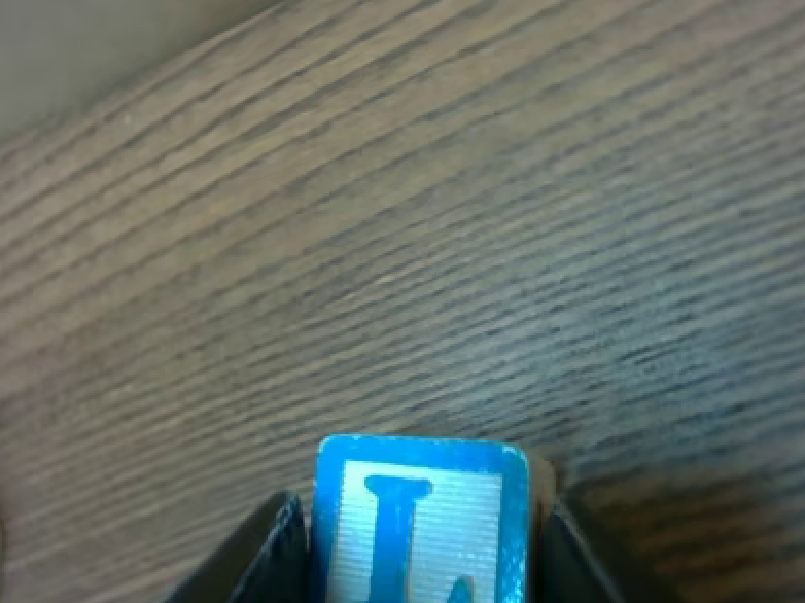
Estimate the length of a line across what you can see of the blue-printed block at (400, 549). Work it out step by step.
Real span: about 2.8 cm
Edge pixels: (314, 545), (530, 556)
Span in the image = sqrt((530 - 314)^2 + (556 - 545)^2) = 216 px
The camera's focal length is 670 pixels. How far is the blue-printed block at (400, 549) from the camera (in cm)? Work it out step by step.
Distance from the camera = focal length * real span / span in the image = 670 * 2.8 / 216 = 8.7 cm
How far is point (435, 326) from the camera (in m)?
0.128
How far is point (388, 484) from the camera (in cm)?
8.6
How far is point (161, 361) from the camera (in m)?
0.145
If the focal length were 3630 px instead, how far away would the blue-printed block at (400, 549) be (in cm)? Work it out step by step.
Distance from the camera = focal length * real span / span in the image = 3630 * 2.8 / 216 = 47.1 cm
